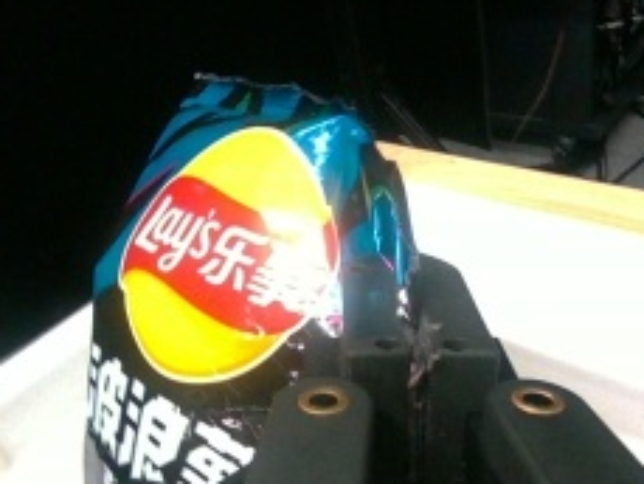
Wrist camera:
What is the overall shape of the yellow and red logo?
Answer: Round, slightly oval
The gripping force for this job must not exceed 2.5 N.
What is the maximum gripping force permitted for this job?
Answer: 2.5 N
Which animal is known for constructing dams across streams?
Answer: The beaver
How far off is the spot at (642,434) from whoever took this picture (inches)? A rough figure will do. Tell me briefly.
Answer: 9 inches.
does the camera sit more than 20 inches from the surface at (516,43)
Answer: yes
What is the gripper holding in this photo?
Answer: A bag of Lay's chips
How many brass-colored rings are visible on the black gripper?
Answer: There are two brass-colored rings.
